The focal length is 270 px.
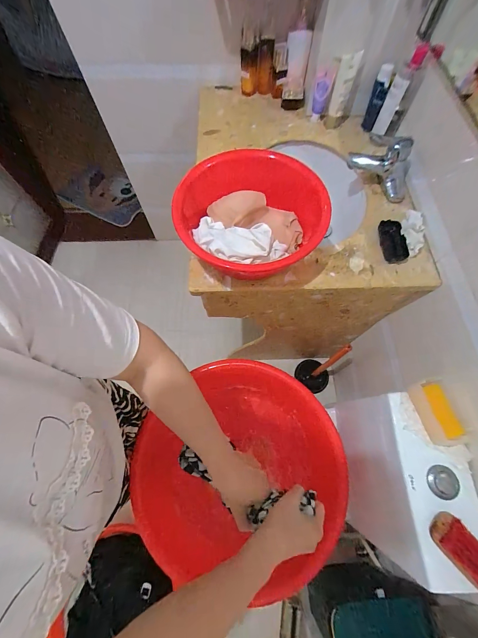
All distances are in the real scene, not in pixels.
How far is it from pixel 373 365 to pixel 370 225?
0.61 m

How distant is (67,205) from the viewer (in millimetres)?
1757

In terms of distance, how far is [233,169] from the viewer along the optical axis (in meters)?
0.60

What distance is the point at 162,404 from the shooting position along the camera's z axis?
14.47 inches

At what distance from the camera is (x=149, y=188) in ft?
4.42

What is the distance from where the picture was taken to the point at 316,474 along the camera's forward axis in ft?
2.29

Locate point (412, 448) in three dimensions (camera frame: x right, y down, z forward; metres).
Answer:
(0.358, 0.268, 0.547)

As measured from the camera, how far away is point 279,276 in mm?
608

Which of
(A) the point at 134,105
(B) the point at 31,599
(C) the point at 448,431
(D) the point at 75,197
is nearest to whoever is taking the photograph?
(B) the point at 31,599

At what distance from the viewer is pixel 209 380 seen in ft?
2.62

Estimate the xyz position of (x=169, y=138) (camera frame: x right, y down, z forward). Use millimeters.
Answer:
(-276, -719, 1061)

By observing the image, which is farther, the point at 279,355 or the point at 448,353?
the point at 279,355

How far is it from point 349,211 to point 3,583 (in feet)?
3.04

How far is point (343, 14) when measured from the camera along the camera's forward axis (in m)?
0.62

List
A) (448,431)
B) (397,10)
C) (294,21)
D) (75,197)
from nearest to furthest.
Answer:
1. (448,431)
2. (397,10)
3. (294,21)
4. (75,197)

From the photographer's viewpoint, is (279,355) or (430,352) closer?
(430,352)

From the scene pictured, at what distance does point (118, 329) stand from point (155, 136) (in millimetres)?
1107

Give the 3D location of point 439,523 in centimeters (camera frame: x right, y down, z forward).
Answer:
(36.8, 37.4, 48.6)

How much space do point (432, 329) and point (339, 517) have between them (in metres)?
0.64

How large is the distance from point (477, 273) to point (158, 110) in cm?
117.7

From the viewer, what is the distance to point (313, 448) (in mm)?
725

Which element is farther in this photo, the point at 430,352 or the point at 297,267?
the point at 430,352

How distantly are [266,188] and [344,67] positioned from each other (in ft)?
1.23
